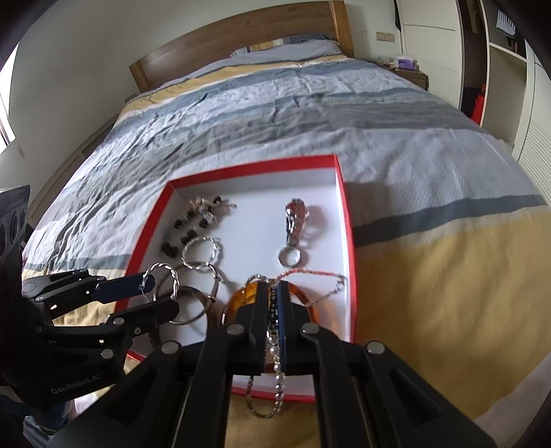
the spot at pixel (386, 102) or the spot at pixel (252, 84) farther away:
the spot at pixel (252, 84)
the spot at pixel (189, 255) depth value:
208 millimeters
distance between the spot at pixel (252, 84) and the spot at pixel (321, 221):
760 millimeters
